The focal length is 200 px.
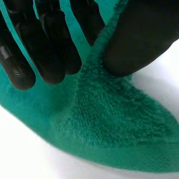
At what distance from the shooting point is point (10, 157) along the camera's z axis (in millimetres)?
224

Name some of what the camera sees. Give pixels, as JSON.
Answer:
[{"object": "green towel", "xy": [114, 115]}]

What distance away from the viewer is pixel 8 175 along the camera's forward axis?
21.6cm

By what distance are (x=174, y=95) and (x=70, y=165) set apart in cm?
12.7

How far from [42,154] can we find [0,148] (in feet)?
0.198

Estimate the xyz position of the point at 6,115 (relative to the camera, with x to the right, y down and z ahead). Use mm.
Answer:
(-109, 34, 246)

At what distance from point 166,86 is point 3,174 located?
20.4cm

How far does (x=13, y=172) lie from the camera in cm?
21.6

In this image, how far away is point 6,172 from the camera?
21.8 centimetres

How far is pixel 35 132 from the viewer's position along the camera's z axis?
0.738 ft

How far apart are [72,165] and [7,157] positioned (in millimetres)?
83

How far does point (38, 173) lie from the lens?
20.7 centimetres

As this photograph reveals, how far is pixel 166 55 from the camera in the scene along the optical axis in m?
0.212

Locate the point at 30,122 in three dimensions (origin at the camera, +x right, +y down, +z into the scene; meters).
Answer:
(-0.070, 0.039, 0.227)

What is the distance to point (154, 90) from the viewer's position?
8.01 inches
